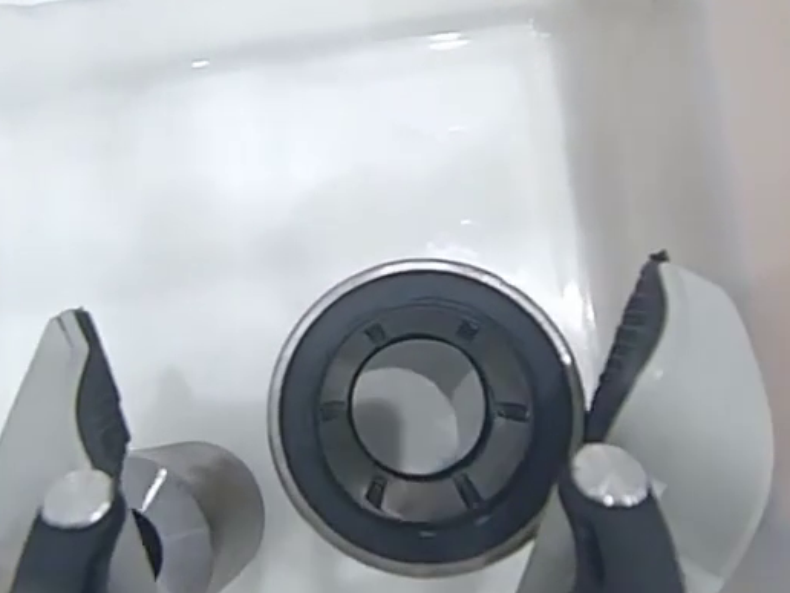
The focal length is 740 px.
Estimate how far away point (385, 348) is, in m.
0.12
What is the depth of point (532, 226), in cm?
18.9
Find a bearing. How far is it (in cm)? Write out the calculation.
Position in the image: (329, 494)
Edge pixels: (349, 555), (493, 276)
Apparent size = sqrt((493 - 349)^2 + (555 - 276)^2) = 314 px
Actual size: about 5.0 cm
Distance = focal length * actual size / apparent size = 740 * 5.0 / 314 = 11.8 cm
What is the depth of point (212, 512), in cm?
14.5
